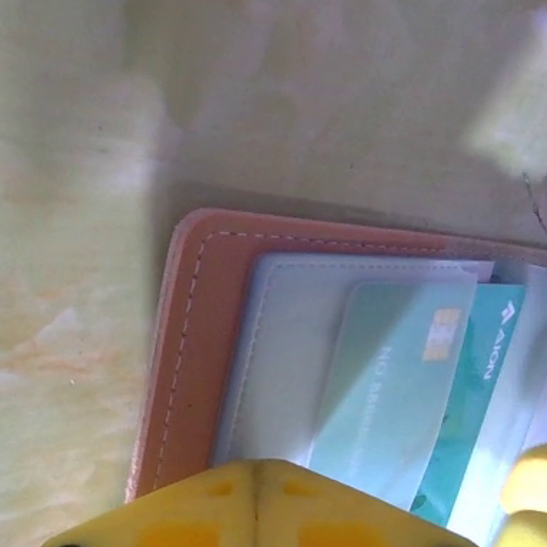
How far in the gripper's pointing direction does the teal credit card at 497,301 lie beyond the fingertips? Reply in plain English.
For the fingertips to be even with the teal credit card at 497,301, the arm must advance 1.4 inches.
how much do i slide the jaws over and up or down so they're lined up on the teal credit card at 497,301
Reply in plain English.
The planar move that aligns the end effector with the teal credit card at 497,301 is 2.0 inches to the right and 0.3 inches up.
